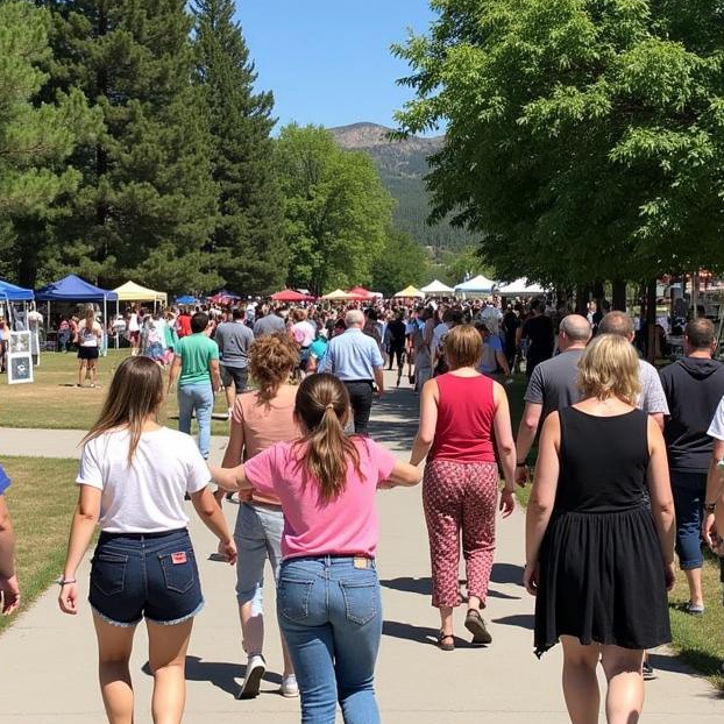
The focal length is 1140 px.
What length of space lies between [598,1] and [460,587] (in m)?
11.9

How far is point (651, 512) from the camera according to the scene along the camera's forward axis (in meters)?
4.23

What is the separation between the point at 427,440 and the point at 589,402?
2065 mm

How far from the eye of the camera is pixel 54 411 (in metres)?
19.6

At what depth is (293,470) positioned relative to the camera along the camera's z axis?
13.2 ft

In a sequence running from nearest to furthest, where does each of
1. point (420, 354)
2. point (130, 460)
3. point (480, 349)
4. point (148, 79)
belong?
point (130, 460) → point (480, 349) → point (420, 354) → point (148, 79)

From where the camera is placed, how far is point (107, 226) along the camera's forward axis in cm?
5034

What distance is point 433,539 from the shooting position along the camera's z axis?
655 cm

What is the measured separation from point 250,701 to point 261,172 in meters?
62.3

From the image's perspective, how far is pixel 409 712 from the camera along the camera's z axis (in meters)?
5.24

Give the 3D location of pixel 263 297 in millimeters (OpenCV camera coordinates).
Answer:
(-5588, -3670, 64830)

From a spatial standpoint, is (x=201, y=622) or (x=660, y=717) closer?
(x=660, y=717)

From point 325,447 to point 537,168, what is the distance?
612 inches

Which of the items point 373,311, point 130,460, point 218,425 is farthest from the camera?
point 373,311

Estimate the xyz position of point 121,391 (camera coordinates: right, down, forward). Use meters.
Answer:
(-0.90, 0.11, 4.25)

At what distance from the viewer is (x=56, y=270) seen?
49.5 meters

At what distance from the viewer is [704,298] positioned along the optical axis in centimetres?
4146

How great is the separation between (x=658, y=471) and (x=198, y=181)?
50.2 m

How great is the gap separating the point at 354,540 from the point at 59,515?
6538 mm

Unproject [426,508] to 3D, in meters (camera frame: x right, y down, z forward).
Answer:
(0.38, 0.85, 6.65)

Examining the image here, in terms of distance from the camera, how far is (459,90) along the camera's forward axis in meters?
16.9

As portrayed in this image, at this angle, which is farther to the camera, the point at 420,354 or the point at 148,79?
the point at 148,79

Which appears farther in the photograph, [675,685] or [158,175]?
[158,175]
